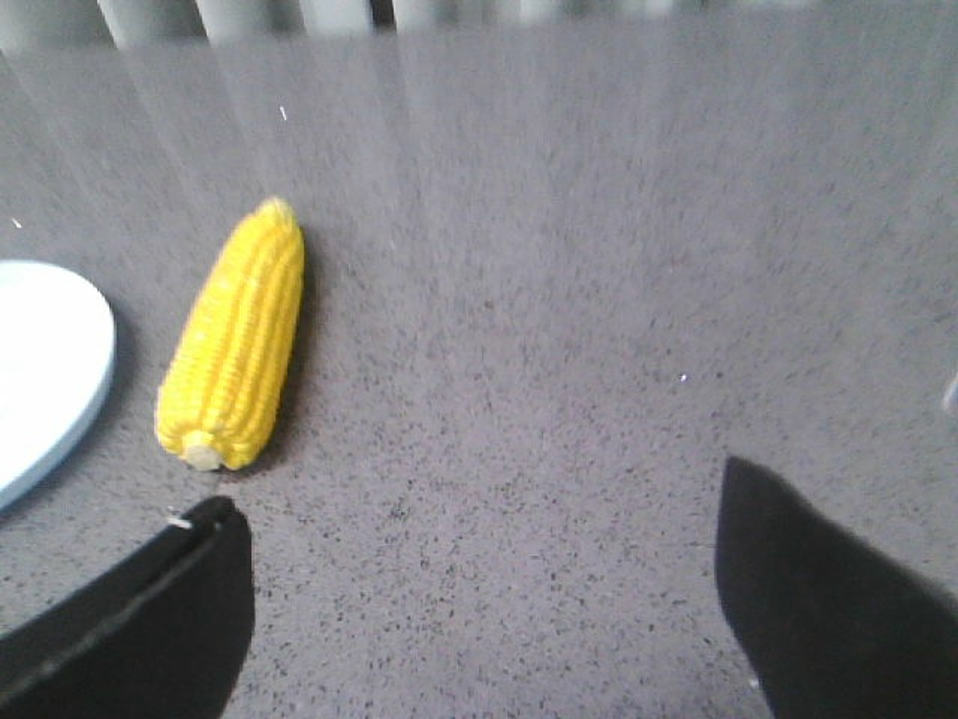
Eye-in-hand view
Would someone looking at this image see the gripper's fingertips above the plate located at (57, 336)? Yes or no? No.
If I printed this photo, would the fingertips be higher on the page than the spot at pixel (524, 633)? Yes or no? Yes.
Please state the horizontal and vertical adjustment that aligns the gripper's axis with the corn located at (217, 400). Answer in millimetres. left 114 and down 63
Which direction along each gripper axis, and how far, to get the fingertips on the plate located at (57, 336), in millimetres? left 232, down 68 and forward 281
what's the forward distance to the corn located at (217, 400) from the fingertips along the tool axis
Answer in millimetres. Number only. 188
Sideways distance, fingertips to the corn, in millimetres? left 114
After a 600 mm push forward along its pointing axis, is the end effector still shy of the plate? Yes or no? No.
